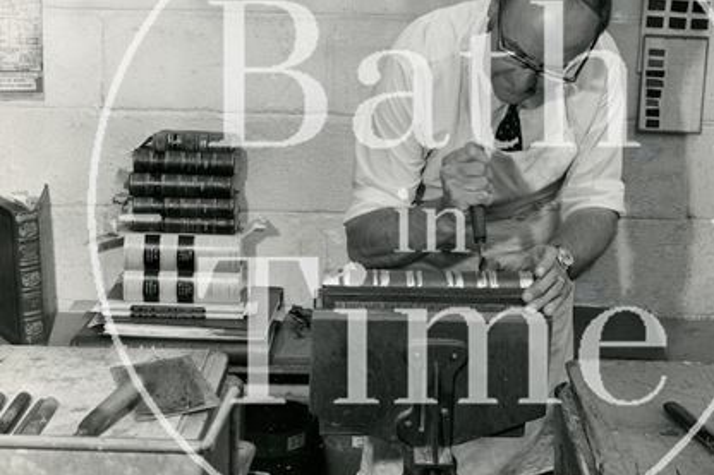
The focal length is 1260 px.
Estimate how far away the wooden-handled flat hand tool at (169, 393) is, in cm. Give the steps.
Edge pixels: (77, 427), (216, 394)
Physical size across the view ≈ 16.3 cm
Size in the image = √((216 - 77)² + (427 - 394)²) = 143 px
Depth = focal length · physical size / size in the image = 1260 · 16.3 / 143 = 143.6 cm
